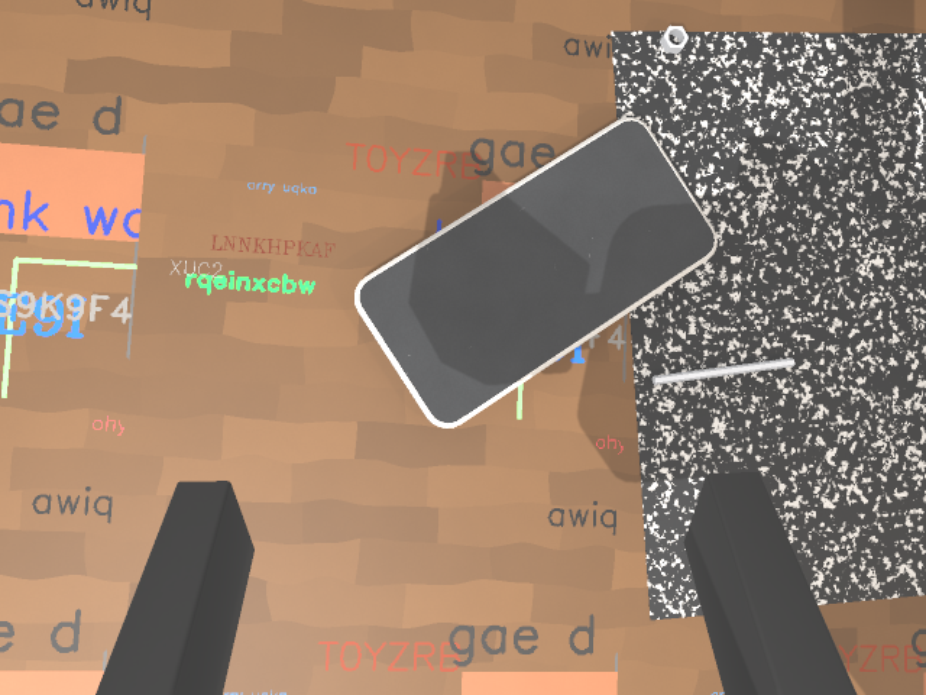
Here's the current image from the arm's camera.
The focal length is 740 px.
(1) Do you know how far the fingertips are from the nut in millimeters? A rough figure will do. Write numbers in words.
Solution: two hundred sixty-two millimetres
(2) Advance the TCP 320 millimetres along its approach direction: would it remain short of the spot at (644, 325)? (Y/N)
Solution: N
(3) State whether the driver bit appears left or right of the gripper.
Solution: right
(4) Along the direction of approach, how far does the phone lie ahead of the tips in millimeters? A rough figure will do. Write numbers in words.
Solution: one hundred sixty millimetres
(5) Is the separation between the spot at (207, 126) and the tool tip below 90 millimetres? (Y/N)
Solution: N
(6) right shift needed to reach the phone? (Y/N)
Solution: Y
(7) To grab the spot at (125, 451), do I steer left or right?
Solution: left
(8) Align with the spot at (644, 325): left or right?
Solution: right
